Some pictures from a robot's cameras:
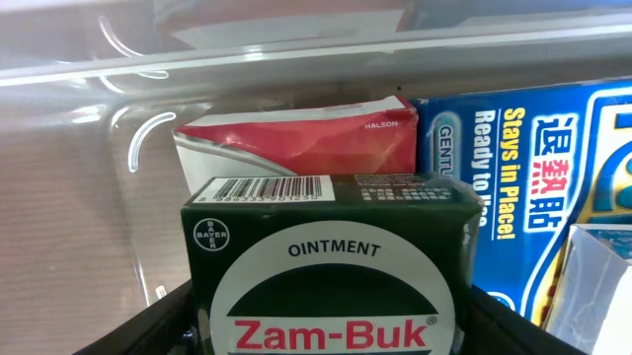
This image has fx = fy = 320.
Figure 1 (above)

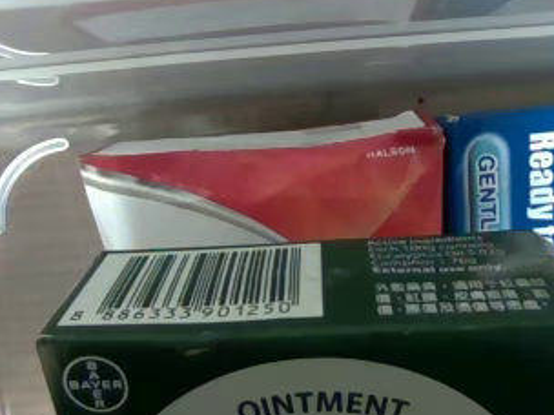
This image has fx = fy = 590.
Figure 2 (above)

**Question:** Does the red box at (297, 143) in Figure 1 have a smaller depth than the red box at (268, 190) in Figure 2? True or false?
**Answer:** True.

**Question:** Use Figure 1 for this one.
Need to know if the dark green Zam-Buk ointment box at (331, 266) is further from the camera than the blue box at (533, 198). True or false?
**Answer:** False.

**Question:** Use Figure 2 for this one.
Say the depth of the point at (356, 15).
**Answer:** ~0.144 m.

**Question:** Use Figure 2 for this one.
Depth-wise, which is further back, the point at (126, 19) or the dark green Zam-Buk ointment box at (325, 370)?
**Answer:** The point at (126, 19).

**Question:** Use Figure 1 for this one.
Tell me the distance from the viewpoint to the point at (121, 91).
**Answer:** ~0.126 m.

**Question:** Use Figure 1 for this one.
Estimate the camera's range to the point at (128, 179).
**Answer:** ~0.135 m.

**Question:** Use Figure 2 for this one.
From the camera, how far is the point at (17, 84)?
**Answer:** ~0.151 m.

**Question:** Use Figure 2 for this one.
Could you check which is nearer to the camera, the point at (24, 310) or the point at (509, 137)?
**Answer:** The point at (509, 137).

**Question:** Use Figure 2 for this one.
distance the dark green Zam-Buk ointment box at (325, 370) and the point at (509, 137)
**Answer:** ~0.071 m.

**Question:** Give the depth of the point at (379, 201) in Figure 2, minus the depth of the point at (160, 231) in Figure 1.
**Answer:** -0.031 m.

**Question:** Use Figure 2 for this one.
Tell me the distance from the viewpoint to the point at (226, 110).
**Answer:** ~0.149 m.

